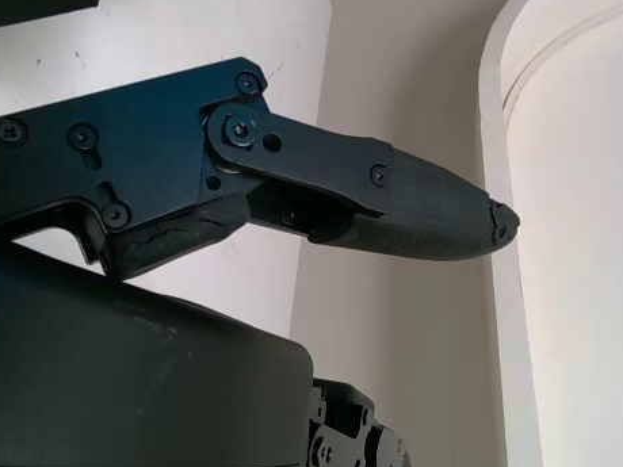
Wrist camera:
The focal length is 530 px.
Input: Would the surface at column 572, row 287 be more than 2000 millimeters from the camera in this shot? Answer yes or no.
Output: No
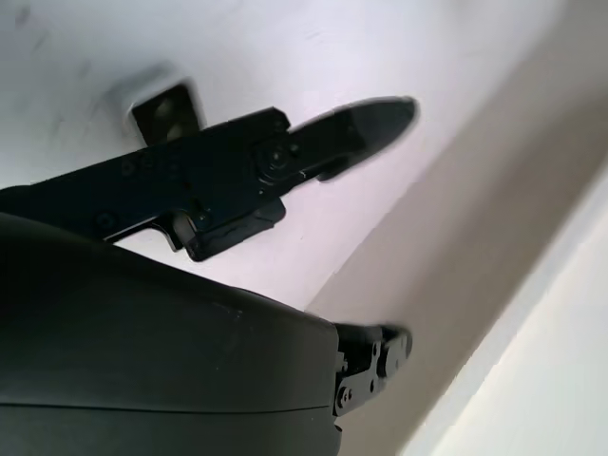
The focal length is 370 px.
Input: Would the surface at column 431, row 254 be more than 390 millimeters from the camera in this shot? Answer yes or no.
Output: Yes
